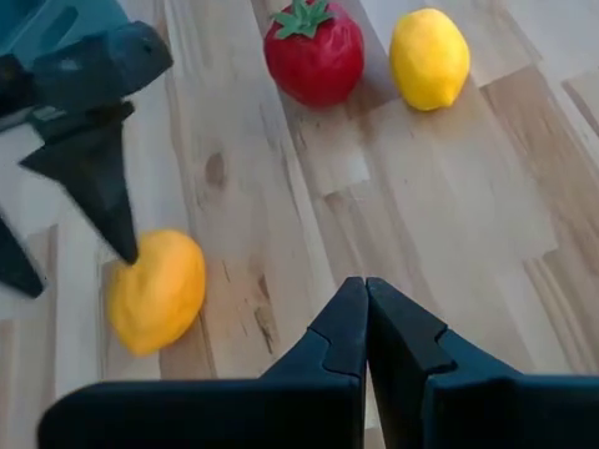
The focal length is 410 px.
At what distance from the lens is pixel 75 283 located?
330 mm

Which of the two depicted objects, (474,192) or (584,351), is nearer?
(584,351)

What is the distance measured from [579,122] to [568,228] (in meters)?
0.068

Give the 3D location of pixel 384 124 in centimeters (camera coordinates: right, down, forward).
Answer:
(5.9, -6.9, 27.6)

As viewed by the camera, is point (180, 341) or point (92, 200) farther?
point (180, 341)

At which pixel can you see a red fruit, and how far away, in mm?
(315, 50), 244 mm

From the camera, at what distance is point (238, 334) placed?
0.263 metres

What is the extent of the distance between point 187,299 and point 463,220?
17.4 centimetres

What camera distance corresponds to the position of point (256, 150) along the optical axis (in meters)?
0.310

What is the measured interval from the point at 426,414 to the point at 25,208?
0.423 metres

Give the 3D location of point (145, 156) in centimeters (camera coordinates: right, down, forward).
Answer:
(-12.9, -5.7, 35.2)

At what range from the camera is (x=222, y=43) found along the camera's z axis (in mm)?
367

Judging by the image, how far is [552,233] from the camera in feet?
0.698

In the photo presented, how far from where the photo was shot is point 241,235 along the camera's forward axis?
0.288 m

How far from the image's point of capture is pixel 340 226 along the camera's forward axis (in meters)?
0.263

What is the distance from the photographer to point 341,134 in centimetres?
28.7

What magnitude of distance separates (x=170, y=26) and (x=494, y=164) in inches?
13.15

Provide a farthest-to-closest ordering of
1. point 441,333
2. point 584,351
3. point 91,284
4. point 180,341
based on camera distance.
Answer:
point 91,284 → point 180,341 → point 584,351 → point 441,333
